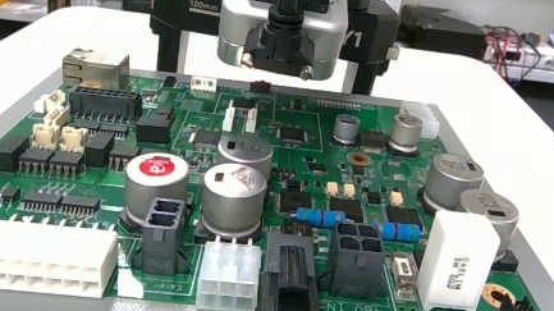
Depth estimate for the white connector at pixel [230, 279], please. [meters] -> I'd estimate 0.11 m.
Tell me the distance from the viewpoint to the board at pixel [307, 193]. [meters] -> Looks like 0.16 m.
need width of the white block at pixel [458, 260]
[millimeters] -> Just about 15 mm.
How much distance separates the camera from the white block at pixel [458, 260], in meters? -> That's 0.11 m.
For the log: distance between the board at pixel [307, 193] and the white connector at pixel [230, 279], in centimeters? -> Just about 5 cm.
